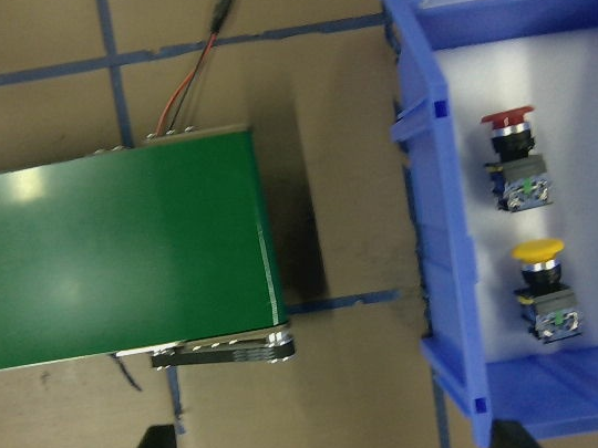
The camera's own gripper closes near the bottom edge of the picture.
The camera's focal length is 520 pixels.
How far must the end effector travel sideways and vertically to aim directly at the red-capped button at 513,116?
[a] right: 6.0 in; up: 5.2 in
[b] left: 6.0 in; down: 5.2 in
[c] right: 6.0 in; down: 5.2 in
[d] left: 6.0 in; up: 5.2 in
a

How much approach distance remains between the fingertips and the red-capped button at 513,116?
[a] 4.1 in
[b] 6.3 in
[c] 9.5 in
c

